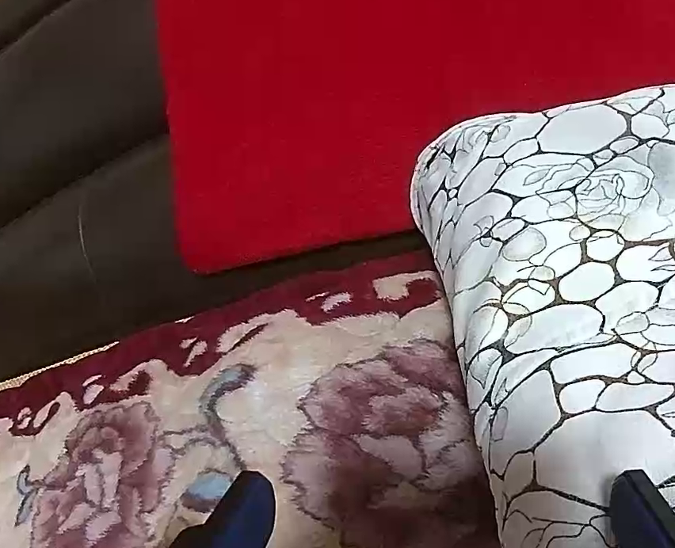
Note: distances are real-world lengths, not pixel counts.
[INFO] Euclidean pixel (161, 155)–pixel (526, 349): 35 centimeters.
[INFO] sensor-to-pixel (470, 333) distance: 19 centimeters.
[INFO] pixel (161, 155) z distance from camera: 39 centimeters.
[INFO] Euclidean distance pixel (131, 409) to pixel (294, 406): 13 centimeters.
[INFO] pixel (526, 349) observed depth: 16 centimeters.
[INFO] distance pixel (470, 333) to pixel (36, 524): 29 centimeters.
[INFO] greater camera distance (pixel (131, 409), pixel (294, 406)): Pixel (131, 409).
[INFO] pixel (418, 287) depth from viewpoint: 29 centimeters.
